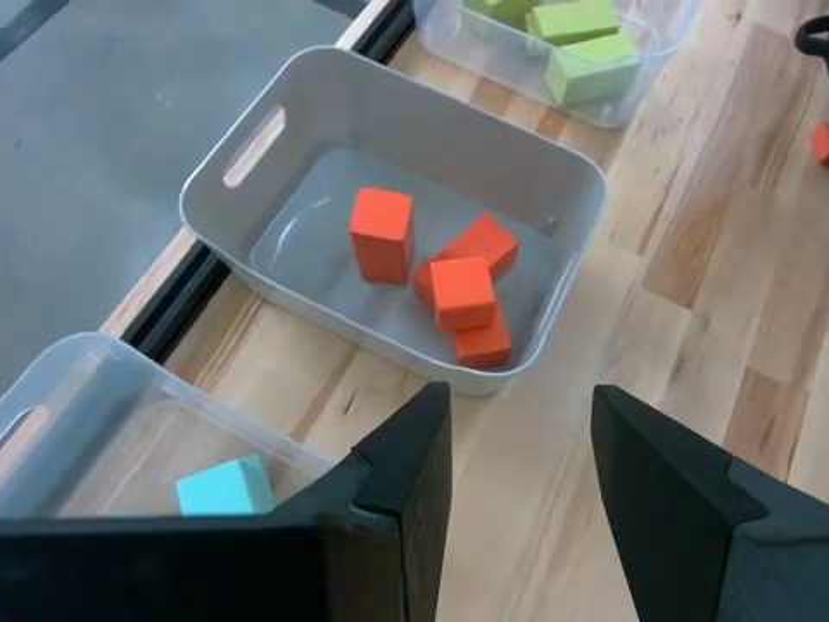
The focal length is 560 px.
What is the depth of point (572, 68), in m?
0.383
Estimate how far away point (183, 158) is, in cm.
136.1
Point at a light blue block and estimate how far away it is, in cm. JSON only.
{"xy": [228, 489], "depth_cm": 25.5}
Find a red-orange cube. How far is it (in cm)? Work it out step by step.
Pixel: (382, 225)
Edges: (351, 236), (411, 236)
Apparent span = 411 - 351 = 60 px
Physical span ≈ 3.3 cm
Distance from the camera = focal length * physical span / apparent span = 560 * 3.3 / 60 = 30.8 cm
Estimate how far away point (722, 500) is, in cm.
6.3
